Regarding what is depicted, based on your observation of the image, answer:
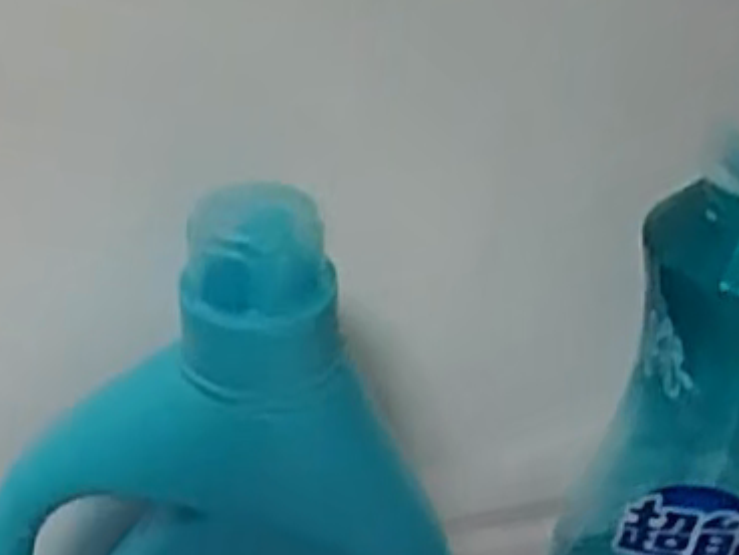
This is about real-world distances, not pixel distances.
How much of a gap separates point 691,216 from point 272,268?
0.404ft

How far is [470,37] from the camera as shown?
0.37m

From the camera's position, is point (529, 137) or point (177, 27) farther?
point (529, 137)

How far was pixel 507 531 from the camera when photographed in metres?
0.53

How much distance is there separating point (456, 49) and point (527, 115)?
3.26 inches

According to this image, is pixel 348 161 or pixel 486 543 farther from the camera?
pixel 486 543

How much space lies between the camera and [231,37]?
0.30 metres

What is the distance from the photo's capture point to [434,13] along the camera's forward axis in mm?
341

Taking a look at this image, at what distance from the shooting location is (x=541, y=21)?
39.3cm

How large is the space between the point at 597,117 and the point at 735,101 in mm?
100

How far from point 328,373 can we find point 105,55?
0.346 feet

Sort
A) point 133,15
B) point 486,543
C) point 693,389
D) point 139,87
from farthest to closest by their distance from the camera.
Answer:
point 486,543, point 693,389, point 139,87, point 133,15

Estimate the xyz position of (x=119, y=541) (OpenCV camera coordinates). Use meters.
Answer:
(-0.078, 0.082, 0.408)

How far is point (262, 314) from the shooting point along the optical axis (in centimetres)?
34.7

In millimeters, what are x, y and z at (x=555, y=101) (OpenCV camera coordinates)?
(63, -59, 455)

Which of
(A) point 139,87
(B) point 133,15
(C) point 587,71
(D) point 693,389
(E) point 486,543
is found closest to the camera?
(B) point 133,15

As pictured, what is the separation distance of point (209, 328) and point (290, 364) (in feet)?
0.08

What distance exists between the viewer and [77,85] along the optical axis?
1.245 feet

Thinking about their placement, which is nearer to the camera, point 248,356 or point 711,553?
point 248,356

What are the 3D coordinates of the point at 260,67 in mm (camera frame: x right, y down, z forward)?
(-27, -51, 324)

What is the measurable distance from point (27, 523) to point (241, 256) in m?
0.12

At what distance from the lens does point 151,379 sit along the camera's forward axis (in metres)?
0.37

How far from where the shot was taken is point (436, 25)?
1.165ft
